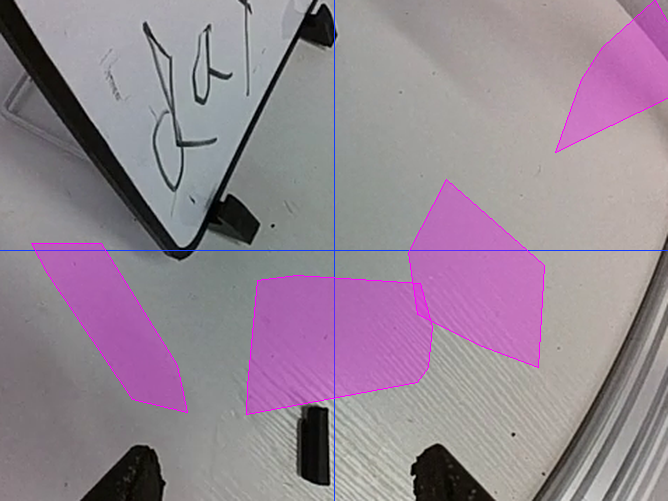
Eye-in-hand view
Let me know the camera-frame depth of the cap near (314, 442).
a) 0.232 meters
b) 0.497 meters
a) 0.232 meters

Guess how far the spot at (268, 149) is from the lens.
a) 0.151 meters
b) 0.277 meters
b) 0.277 meters

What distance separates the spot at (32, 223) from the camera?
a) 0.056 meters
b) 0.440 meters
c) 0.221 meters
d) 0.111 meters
c) 0.221 meters

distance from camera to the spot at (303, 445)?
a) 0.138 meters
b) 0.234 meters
b) 0.234 meters

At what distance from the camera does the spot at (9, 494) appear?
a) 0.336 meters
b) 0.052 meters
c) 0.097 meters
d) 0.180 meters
d) 0.180 meters

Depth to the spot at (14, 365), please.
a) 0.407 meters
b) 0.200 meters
b) 0.200 meters

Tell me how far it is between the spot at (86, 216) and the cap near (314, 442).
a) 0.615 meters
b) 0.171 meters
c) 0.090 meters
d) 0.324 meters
b) 0.171 meters

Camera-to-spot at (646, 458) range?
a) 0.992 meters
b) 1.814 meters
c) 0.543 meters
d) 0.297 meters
d) 0.297 meters

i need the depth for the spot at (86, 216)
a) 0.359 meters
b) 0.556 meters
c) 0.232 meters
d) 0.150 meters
c) 0.232 meters

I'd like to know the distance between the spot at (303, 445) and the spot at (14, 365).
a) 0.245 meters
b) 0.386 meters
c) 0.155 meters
c) 0.155 meters

